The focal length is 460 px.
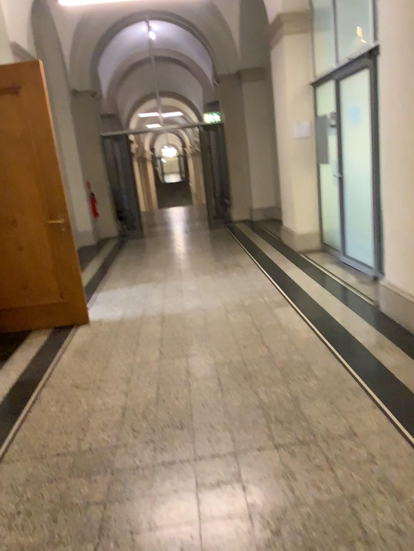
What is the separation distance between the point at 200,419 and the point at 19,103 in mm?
3112

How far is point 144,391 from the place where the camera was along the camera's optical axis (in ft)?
9.64

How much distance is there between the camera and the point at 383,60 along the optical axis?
3.24 m

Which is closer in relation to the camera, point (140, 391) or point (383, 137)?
point (140, 391)

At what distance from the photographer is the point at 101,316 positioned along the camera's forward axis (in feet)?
15.0

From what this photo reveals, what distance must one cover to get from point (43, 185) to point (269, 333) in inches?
93.9

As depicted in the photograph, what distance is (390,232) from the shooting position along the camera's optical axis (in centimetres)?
351

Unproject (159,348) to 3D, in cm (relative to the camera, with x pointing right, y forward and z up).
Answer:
(-38, 362, -59)

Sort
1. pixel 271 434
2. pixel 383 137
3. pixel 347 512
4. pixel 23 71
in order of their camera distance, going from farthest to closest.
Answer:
pixel 23 71 > pixel 383 137 > pixel 271 434 > pixel 347 512

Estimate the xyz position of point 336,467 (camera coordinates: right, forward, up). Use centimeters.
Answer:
(58, 205, -87)

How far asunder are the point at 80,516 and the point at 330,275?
372 centimetres

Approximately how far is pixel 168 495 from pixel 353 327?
213 cm

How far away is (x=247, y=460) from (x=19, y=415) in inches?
59.1

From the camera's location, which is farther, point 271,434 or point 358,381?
point 358,381

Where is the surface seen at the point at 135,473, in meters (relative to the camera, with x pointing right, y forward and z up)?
(-0.34, 2.16, -0.94)

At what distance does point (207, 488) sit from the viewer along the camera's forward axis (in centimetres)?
201

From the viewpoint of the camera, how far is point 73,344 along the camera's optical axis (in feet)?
12.9

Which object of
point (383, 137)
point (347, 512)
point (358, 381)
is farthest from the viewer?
point (383, 137)

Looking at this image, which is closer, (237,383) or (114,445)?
(114,445)

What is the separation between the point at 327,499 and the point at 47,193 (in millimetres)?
3389

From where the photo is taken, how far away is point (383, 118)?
330 cm

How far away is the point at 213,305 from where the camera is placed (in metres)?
4.51

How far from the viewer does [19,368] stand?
3.55m
